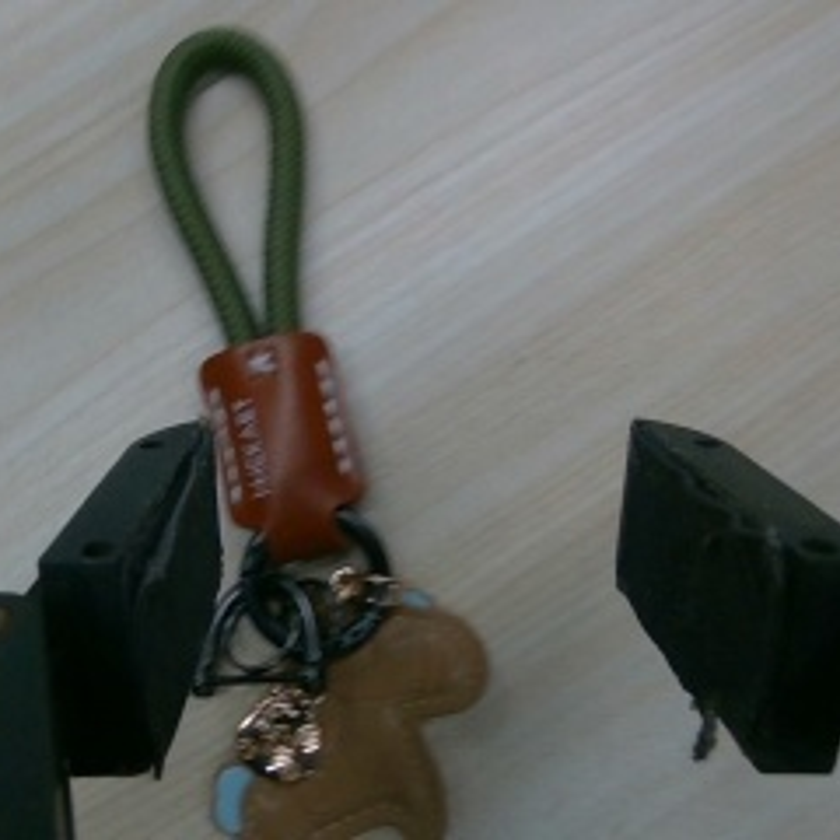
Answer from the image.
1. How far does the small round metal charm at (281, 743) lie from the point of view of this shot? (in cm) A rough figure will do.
14 cm.
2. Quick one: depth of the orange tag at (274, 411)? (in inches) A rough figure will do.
5 in.
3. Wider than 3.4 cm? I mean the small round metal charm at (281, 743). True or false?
False.
